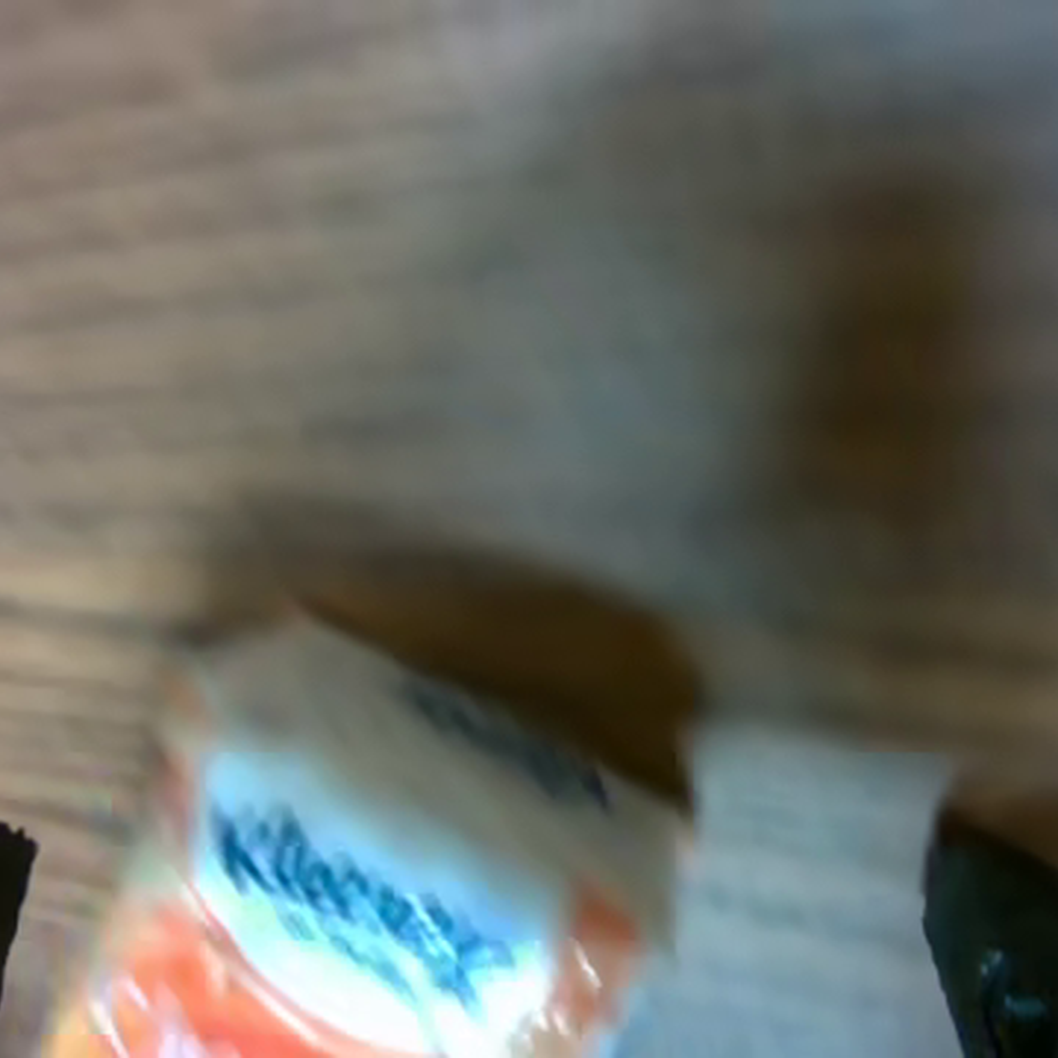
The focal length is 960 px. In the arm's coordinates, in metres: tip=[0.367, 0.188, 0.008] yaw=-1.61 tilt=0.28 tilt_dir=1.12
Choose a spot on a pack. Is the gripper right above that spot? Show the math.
Pack: at (404, 886)
Spot straight below the gripper: (477, 874)
Offset right in the image ≈ -0.003 m
Offset up in the image ≈ 0.007 m
Image right, in the arm's axes = (cos(yaw), sin(yaw)) = (cos(-1.61), sin(-1.61)) = (-0.039, -0.999)
Image up, in the arm's axes = (-sin(yaw), cos(yaw)) = (0.999, -0.039)
Move = offset right × image right + offset up × image up = -0.003 × (-0.039, -0.999) + 0.007 × (0.999, -0.039) = (0.007, 0.003) m
Goal = tip + move = (0.367, 0.188) + (0.007, 0.003) = (0.374, 0.191) m
Distance to move = √(0.007² + 0.003²) = 0.008 m
Lined up (within 0.02 m)? 0.008 < 0.02, so yes
